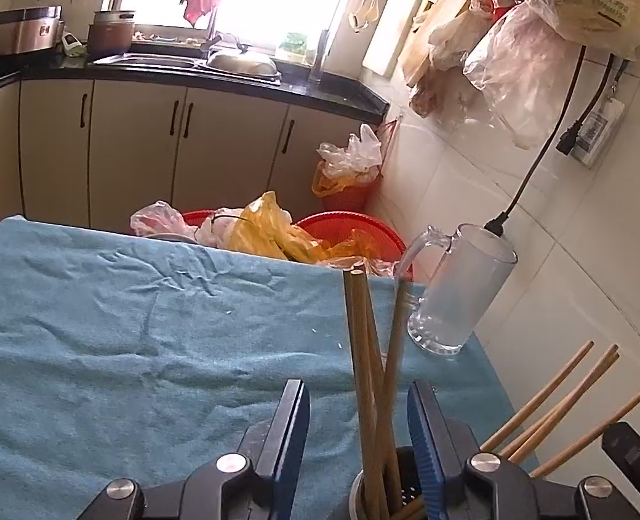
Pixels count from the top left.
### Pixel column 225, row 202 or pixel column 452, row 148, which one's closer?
Pixel column 452, row 148.

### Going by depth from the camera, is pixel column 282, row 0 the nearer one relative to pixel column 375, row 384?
Nope.

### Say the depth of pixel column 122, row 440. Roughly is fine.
About 249 mm.

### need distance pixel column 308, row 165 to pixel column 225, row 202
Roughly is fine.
About 346 mm.

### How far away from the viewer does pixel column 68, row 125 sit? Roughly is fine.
About 1135 mm.

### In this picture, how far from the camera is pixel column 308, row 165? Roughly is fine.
About 1383 mm.

